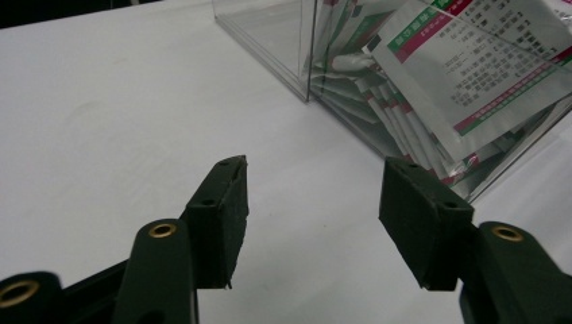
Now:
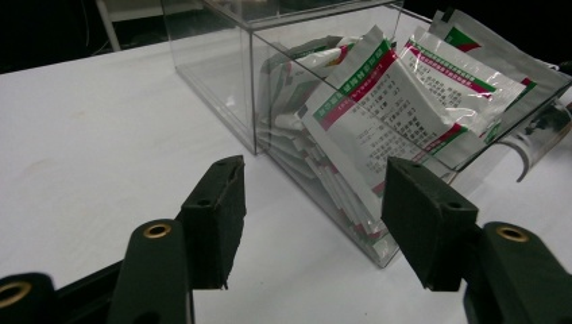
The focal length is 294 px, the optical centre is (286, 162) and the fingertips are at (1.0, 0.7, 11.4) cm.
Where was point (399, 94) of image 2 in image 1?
[507, 7]
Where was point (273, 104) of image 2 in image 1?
[330, 45]
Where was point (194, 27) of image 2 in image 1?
out of view
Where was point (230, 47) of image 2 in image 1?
out of view
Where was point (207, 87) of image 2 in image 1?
[250, 36]
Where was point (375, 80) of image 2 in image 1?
out of view
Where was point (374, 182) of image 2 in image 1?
[457, 119]
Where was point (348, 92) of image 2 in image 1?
[436, 13]
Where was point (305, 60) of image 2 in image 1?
out of view
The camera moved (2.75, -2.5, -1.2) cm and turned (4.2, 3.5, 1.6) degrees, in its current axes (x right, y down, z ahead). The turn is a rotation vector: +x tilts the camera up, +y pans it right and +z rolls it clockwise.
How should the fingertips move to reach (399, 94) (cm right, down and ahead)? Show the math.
In image 1: (507, 7)
Lens distortion: small
With the camera's turn undone = (507, 7) rotated by (-4.2, -3.5, -1.6) degrees = (469, 34)
Disparity in x = 469 - 399 = 70 px
Pixels from centre = 469 - 286 = 183 px
Depth = (focal length * move right - pixels from centre * move ahead) / disparity = (294 * 2.75 - 183 * (-1.2)) / 70 = (808.5 - (-219.6)) / 70 = 1028.1 / 70 = 14.7 cm
Right of the camera = (x - centre x) * depth / focal length = (399 - 286) * 14.7 / 294 = 5.6 cm
Down from the camera = (y - centre y) * depth / focal length = (94 - 162) * 14.7 / 294 = -3.4 cm
Offset = (right, down, depth) - fingertips = (5.6, -3.4, 14.7) - (1.0, 0.7, 11.4) = (4.6, -4.1, 3.3) cm
Between the fingers? no
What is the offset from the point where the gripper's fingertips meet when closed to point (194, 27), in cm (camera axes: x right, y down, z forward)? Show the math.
In image 1: out of view, so can't triangulate
Estimated depth ≈ 25.3 cm
Right of the camera = (x - centre x) * depth / focal length = (194 - 286) * 25.3 / 294 = -7.9 cm
Down from the camera = (y - centre y) * depth / focal length = (27 - 162) * 25.3 / 294 = -11.6 cm
Offset = (right, down, depth) - fingertips = (-7.9, -11.6, 25.3) - (1.0, 0.7, 11.4) = (-8.9, -12.3, 13.9) cm
Between the fingers? no
